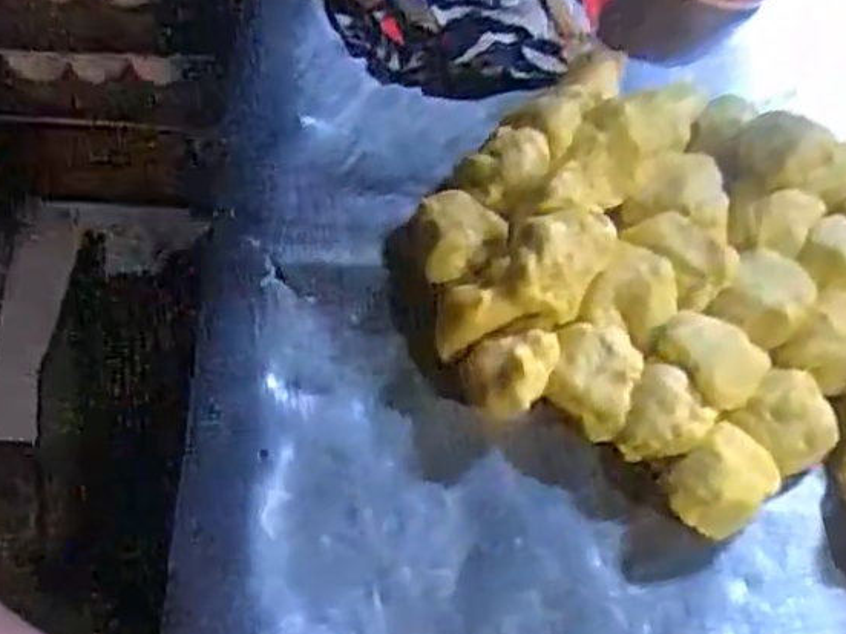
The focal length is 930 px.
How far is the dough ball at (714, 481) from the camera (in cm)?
48.8
